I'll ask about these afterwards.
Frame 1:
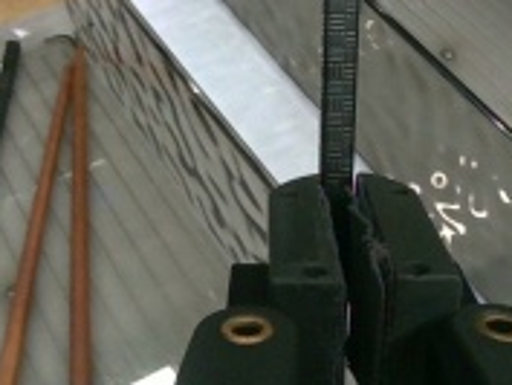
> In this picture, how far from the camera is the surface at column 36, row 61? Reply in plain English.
The depth of the surface at column 36, row 61 is 307 mm.
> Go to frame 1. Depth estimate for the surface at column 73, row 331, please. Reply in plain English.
The surface at column 73, row 331 is at a depth of 218 mm.
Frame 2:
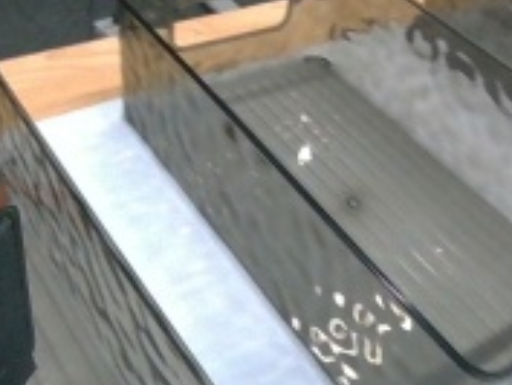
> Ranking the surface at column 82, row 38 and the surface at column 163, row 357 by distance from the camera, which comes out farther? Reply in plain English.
In terms of distance to the camera, between the surface at column 82, row 38 and the surface at column 163, row 357 the larger belongs to the surface at column 82, row 38.
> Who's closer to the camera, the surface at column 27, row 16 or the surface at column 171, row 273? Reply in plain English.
Depth-wise, of the surface at column 27, row 16 and the surface at column 171, row 273, the nearer is the surface at column 171, row 273.
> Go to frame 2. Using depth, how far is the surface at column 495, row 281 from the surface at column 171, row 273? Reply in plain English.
In the real scene, the surface at column 495, row 281 and the surface at column 171, row 273 are separated by 161 mm, point to point.
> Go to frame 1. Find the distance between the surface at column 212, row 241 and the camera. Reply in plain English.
The distance from the camera to the surface at column 212, row 241 is 246 mm.
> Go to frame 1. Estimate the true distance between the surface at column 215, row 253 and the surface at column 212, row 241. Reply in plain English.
The surface at column 215, row 253 and the surface at column 212, row 241 are 5 mm apart.
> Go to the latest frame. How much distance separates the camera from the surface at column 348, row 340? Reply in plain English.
Measured from the camera, the surface at column 348, row 340 is 238 mm away.
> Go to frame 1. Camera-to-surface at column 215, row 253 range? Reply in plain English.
Relative to the camera, the surface at column 215, row 253 sits at a depth of 244 mm.
